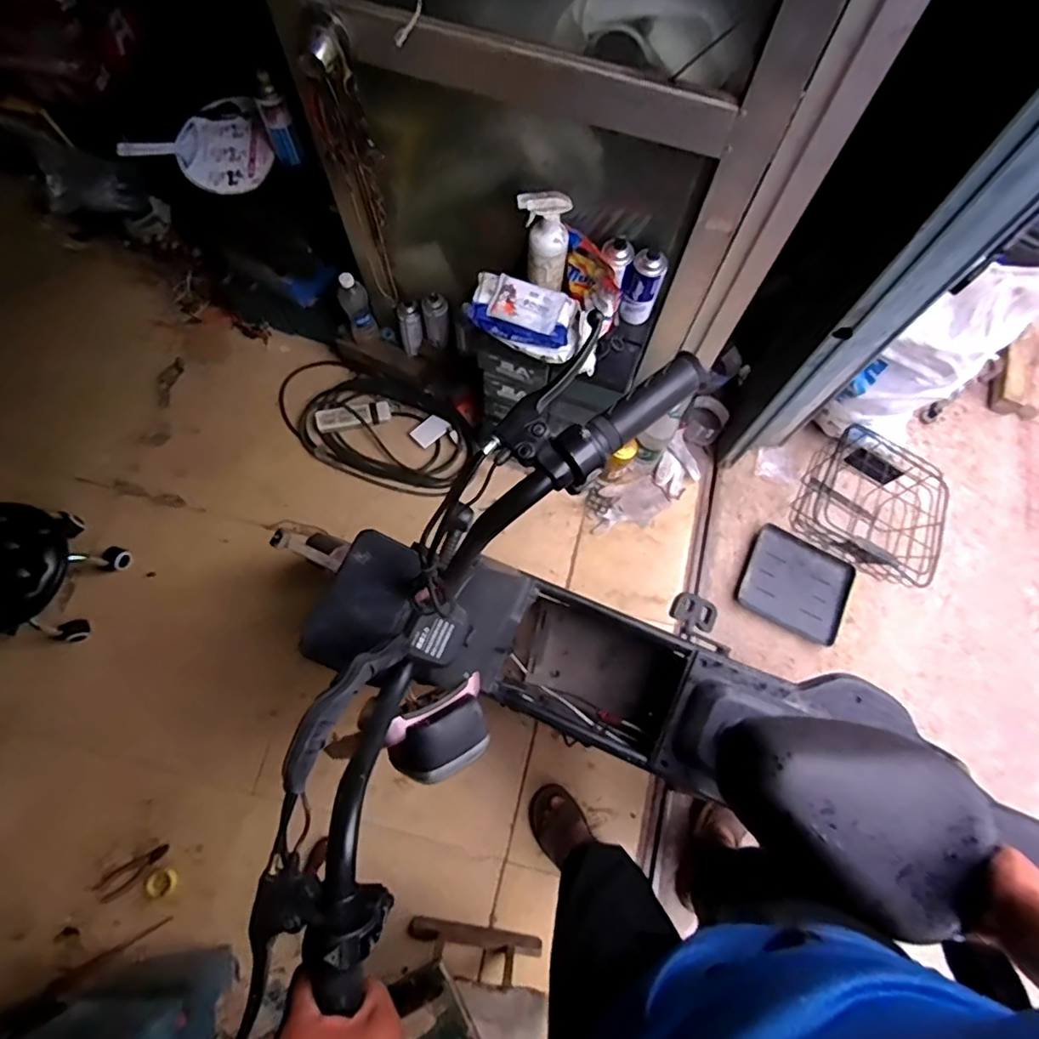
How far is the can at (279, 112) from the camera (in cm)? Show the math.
Edge pixels: (258, 69), (295, 167)
True size ≈ 20.3 cm
Apparent size = √((295 − 258)² + (167 − 69)²) = 105 px
Focal length ≈ 590 px
Depth = focal length × true size / apparent size = 590 × 20.3 / 105 = 114.1 cm
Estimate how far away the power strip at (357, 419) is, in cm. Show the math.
Edge pixels: (314, 423), (393, 409)
True size ≈ 21.6 cm
Apparent size = √((393 − 314)² + (423 − 409)²) = 80 px
Depth = focal length × true size / apparent size = 590 × 21.6 / 80 = 159.3 cm
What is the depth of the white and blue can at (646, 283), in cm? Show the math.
Edge pixels: (654, 250), (627, 324)
True size ≈ 14.4 cm
Apparent size = √((654 − 627)² + (324 − 250)²) = 79 px
Depth = focal length × true size / apparent size = 590 × 14.4 / 79 = 107.5 cm
